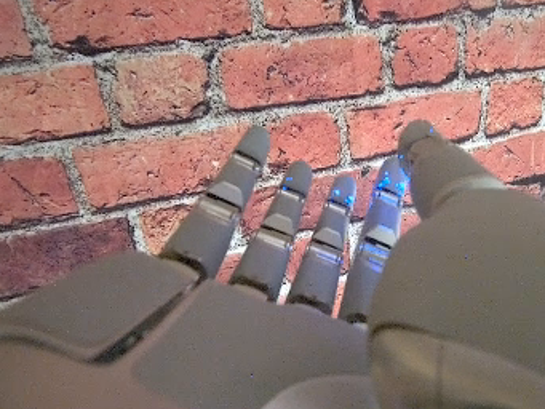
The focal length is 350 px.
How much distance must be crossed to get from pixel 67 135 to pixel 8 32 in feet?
0.29

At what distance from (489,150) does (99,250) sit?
0.49 m

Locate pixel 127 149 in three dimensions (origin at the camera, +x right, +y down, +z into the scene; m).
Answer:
(-0.142, -0.051, 0.398)

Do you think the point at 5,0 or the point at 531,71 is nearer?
the point at 5,0

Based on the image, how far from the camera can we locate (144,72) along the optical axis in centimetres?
38.2

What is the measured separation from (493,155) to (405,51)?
0.18 meters

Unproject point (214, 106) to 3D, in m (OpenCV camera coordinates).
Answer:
(-0.056, -0.095, 0.395)

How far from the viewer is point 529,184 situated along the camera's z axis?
18.24 inches

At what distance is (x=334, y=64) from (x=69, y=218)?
0.32m

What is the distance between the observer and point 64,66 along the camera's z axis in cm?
37.8

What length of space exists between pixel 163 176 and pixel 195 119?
6.6 cm

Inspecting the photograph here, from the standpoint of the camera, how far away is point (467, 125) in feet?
1.41

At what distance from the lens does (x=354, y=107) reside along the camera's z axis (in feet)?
1.34

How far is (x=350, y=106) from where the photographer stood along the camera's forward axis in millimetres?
409

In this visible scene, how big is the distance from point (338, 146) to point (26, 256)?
34.5 cm

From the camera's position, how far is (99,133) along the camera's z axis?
15.48 inches

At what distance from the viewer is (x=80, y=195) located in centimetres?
40.8

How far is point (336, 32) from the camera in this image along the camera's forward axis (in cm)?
38.9

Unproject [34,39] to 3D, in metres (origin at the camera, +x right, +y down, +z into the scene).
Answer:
(-0.207, -0.136, 0.372)

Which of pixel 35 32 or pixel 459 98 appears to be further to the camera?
pixel 459 98
